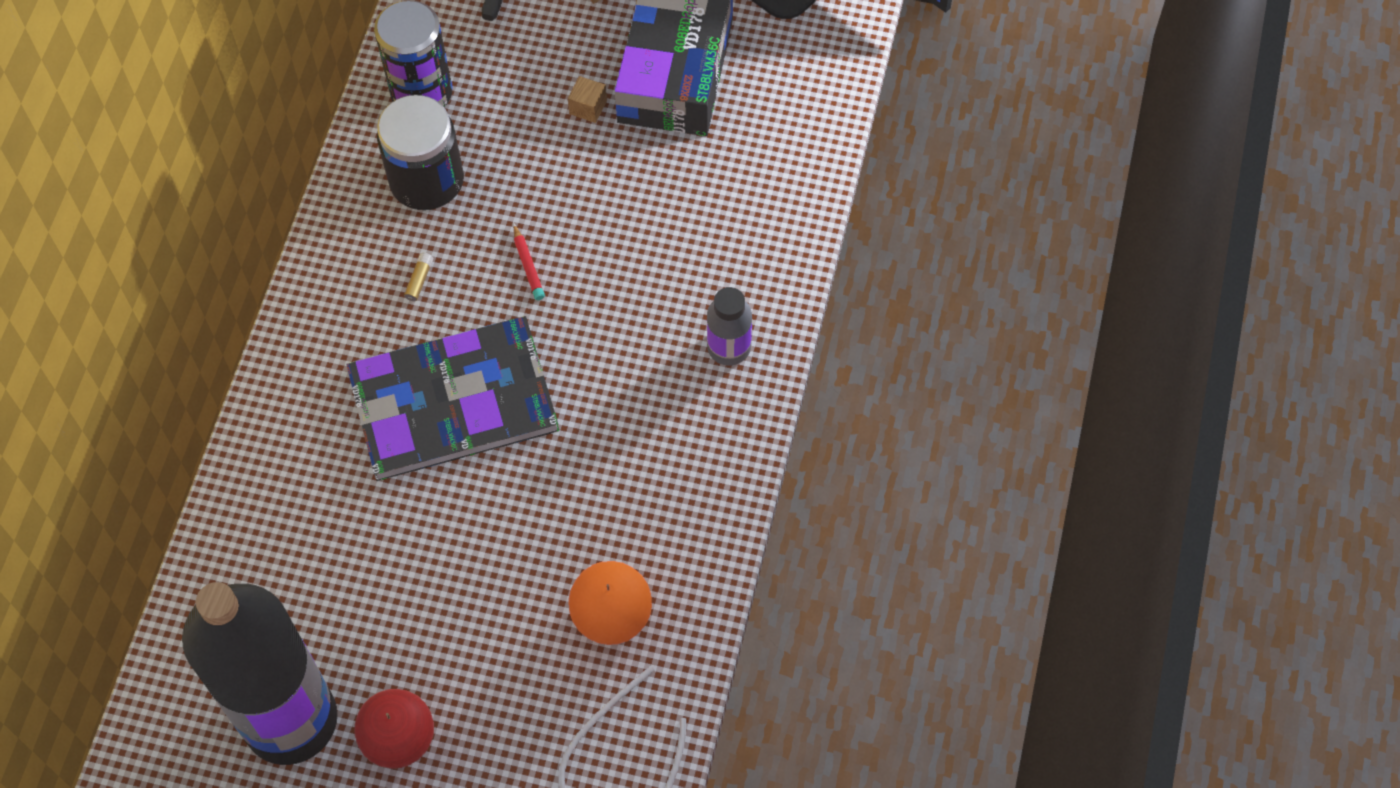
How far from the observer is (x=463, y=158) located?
216.1cm

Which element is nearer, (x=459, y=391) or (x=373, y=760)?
(x=373, y=760)

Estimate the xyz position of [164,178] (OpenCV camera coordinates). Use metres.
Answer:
(-0.550, -0.221, 2.124)

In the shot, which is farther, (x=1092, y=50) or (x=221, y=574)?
(x=1092, y=50)

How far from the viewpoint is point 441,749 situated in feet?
6.180

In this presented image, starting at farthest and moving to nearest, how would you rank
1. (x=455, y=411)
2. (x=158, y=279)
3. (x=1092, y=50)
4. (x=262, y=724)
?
(x=1092, y=50)
(x=158, y=279)
(x=455, y=411)
(x=262, y=724)

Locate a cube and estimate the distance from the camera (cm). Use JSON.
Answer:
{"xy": [587, 99], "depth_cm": 215.5}

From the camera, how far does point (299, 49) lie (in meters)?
2.440

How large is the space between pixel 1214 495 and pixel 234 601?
761mm

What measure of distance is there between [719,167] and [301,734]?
0.731 metres

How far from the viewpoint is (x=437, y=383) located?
202.8 cm

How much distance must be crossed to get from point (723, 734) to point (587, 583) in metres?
0.867

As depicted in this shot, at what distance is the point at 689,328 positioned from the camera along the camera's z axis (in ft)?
6.794

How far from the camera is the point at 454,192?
6.975 feet

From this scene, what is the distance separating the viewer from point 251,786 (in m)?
1.870

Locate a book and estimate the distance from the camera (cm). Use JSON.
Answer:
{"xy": [452, 398], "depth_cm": 202.1}

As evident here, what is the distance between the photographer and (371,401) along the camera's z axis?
202.0cm

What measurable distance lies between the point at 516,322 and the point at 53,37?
0.515 meters

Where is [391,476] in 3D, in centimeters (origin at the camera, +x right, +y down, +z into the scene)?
(-29.8, 8.0, 200.2)
